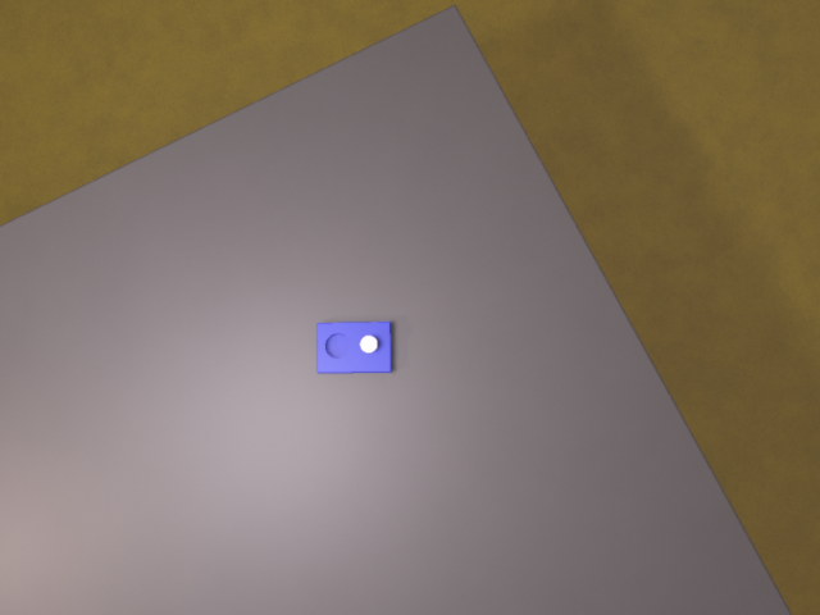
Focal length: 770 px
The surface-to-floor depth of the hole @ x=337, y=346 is 0.007 m.
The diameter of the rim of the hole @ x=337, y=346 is 0.021 m.
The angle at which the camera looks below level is 82°.
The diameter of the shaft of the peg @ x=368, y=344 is 0.013 m.
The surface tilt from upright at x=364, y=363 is 90°.
